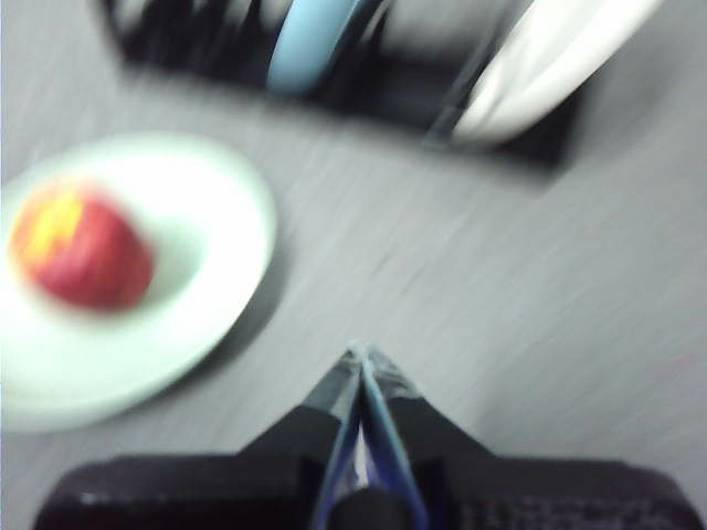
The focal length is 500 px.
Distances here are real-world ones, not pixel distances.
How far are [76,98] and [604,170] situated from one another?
0.455m

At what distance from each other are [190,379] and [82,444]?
6.1 centimetres

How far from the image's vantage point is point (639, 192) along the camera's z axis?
1.213 ft

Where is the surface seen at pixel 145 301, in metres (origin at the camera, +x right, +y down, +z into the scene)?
(-0.136, 0.024, 0.314)

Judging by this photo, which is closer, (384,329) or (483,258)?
(384,329)

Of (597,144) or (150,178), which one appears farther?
(597,144)

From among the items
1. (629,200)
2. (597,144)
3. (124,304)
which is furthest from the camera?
(597,144)

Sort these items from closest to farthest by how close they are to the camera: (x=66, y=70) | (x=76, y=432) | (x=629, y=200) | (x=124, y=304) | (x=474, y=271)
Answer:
(x=76, y=432) → (x=124, y=304) → (x=474, y=271) → (x=629, y=200) → (x=66, y=70)

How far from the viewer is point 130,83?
18.23 inches

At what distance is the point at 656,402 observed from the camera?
27.2 cm

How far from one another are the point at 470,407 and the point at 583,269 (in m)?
0.127

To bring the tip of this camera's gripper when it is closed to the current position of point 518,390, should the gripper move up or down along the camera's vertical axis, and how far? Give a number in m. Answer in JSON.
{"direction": "down", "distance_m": 0.045}

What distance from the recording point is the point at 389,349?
0.295m

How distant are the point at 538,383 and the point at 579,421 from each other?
27mm

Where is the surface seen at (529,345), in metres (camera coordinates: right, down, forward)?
(0.099, 0.048, 0.295)

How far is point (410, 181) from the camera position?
15.01 inches

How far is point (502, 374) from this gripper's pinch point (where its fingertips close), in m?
0.174

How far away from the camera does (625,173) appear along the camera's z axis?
38.2 centimetres

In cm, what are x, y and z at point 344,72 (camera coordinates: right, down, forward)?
(-1.5, -15.5, 40.5)

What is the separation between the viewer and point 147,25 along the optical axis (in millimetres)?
426

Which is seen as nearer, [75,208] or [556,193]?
[75,208]

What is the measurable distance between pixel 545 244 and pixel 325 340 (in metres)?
0.164

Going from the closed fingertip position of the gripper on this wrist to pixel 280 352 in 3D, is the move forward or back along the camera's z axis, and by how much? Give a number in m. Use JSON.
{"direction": "forward", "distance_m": 0.161}

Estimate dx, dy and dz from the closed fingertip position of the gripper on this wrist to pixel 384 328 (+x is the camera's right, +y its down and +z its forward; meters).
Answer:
(0.014, 0.014, 0.170)

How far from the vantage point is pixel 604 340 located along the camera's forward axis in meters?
0.296

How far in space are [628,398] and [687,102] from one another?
30.4 centimetres

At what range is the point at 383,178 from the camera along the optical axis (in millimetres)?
384
